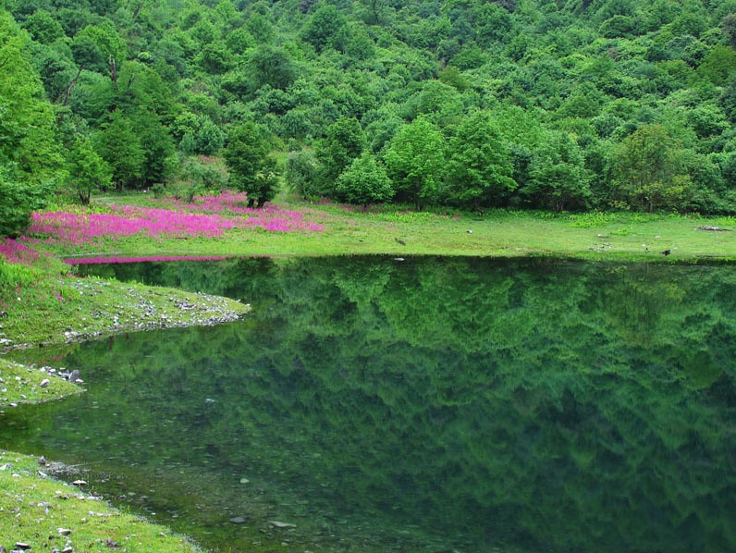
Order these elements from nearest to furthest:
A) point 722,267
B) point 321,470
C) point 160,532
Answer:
point 160,532 → point 321,470 → point 722,267

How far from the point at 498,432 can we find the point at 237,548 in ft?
28.8

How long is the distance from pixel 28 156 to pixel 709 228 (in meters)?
62.2

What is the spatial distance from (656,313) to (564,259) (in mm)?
19391

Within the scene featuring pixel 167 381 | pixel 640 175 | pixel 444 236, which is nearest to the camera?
pixel 167 381

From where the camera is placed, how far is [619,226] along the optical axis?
67688 millimetres

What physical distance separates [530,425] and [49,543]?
41.3ft

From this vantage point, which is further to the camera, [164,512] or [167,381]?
[167,381]

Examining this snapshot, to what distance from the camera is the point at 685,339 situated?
29.0m

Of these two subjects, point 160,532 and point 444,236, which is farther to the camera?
point 444,236

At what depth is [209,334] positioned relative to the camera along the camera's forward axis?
86.4 ft

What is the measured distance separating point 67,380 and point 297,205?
173 ft

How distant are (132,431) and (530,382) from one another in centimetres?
1321

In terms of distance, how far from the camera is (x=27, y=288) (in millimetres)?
24797

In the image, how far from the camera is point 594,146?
79875mm

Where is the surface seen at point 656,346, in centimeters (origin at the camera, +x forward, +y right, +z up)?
(2789, 1274, -309)

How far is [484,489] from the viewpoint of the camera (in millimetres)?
13898

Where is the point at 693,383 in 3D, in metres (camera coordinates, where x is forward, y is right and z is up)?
(22.70, 11.73, -3.84)

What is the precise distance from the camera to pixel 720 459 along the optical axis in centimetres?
1599

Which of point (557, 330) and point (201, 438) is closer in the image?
point (201, 438)

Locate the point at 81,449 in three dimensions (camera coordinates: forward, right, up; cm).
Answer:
(1477, -670, -406)

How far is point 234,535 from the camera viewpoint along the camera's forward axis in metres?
11.3

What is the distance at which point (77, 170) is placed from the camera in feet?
179
